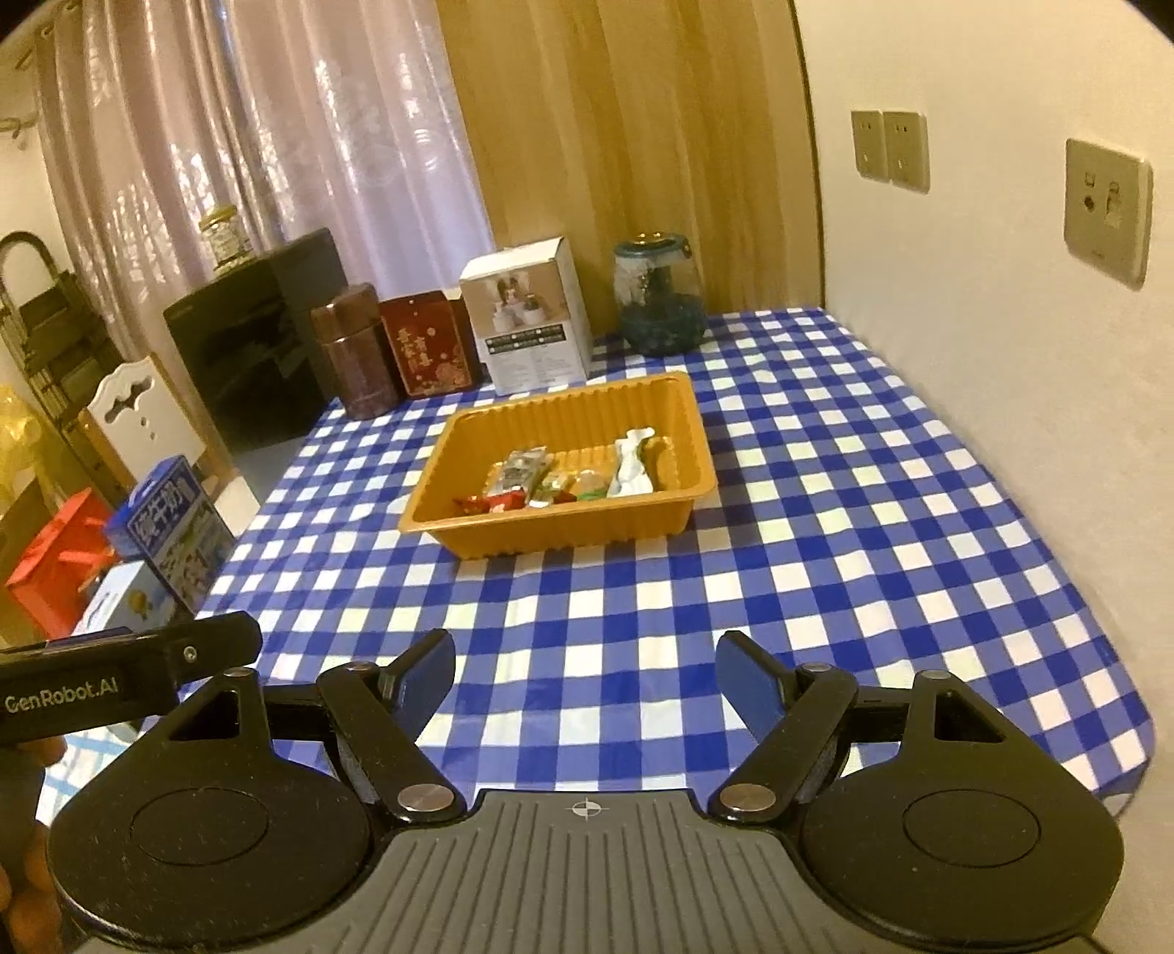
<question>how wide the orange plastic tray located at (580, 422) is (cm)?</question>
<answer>27.7 centimetres</answer>
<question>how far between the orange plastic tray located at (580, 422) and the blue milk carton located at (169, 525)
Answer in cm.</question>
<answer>86.6 centimetres</answer>
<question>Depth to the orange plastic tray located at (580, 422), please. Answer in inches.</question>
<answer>24.0 inches</answer>
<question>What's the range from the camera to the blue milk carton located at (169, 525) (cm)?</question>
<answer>85.6 centimetres</answer>
